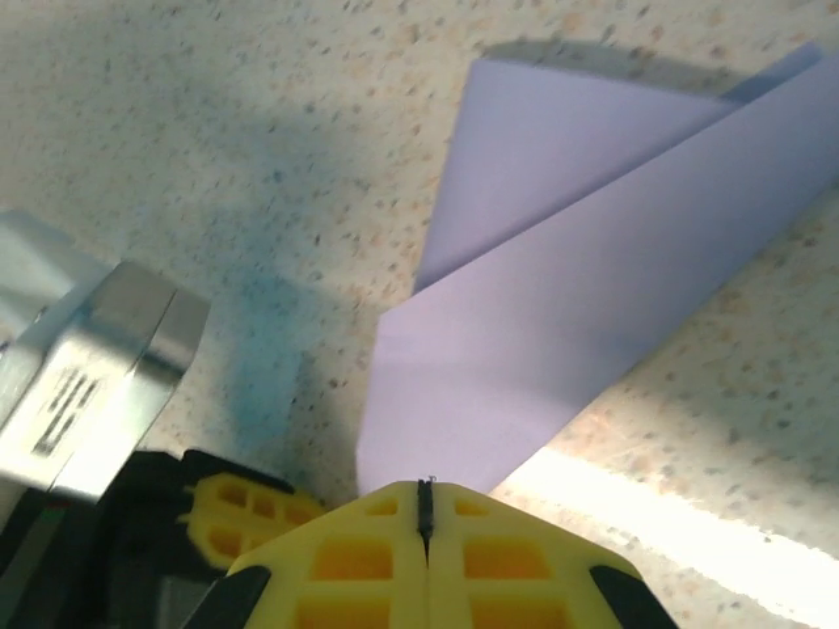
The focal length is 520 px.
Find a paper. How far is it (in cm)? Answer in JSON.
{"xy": [540, 302], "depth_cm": 12.5}
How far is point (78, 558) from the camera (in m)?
0.118
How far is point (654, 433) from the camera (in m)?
0.114
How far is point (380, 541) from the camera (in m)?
0.071
